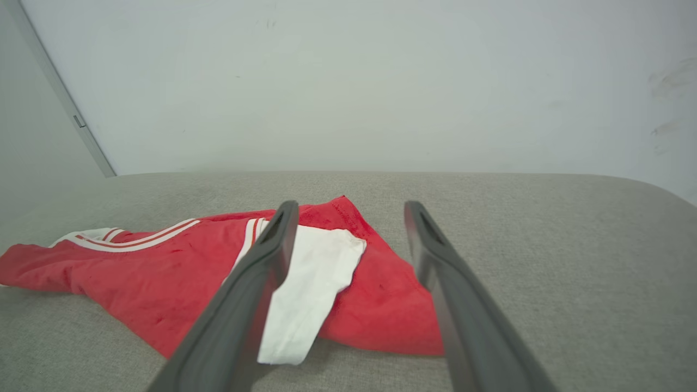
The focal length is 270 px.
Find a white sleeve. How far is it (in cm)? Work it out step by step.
Location: (328, 249)
Opposite edges: (284, 363), (334, 229)
Apparent size = √((334 − 284)² + (363 − 229)²) = 143 px
True size ≈ 12.0 cm
Distance from the camera = focal length × true size ÷ apparent size = 270 × 12.0 ÷ 143 = 22.7 cm
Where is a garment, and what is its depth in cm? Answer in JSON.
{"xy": [151, 275], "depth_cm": 24.2}
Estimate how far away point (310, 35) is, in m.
0.524
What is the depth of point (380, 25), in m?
0.490
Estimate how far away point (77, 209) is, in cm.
44.4
